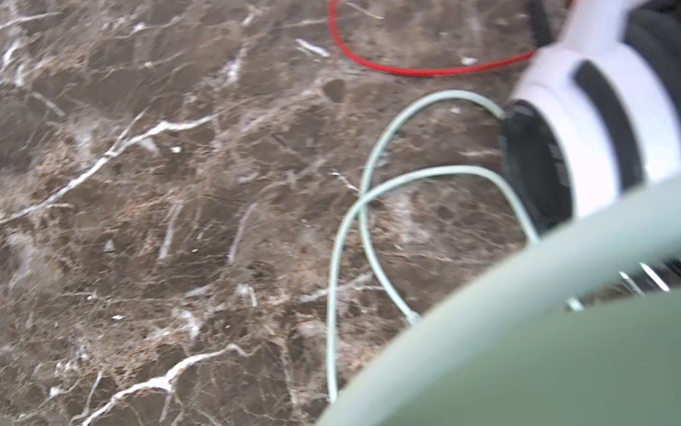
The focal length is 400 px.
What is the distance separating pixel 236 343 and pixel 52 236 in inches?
6.76

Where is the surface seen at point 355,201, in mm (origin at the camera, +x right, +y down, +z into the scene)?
(8, -6, 263)

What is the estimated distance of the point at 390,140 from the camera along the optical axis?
26.8 cm

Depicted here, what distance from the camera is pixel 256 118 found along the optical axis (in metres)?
0.287

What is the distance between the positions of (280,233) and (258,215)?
0.020m

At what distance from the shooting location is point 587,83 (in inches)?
6.58

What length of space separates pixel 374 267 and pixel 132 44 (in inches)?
9.94

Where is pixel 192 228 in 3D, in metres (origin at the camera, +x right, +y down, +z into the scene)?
(-0.105, 0.011, 0.276)

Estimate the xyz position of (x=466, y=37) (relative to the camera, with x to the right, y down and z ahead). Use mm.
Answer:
(79, -103, 276)

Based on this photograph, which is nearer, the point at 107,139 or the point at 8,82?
the point at 107,139

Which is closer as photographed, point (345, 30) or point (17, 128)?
point (345, 30)

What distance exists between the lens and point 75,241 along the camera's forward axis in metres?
0.288

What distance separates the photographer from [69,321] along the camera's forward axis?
275 millimetres

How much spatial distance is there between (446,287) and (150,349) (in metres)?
0.199

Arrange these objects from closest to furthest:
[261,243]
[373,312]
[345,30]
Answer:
[373,312], [261,243], [345,30]

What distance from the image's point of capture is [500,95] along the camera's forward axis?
26.4 centimetres

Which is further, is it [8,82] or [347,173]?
[8,82]

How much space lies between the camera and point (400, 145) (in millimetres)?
267

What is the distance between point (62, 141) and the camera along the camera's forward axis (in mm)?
309

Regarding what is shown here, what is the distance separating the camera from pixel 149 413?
0.827ft

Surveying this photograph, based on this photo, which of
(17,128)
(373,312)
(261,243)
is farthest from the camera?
(17,128)

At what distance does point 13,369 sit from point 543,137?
1.214ft

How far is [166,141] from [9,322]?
17.9cm
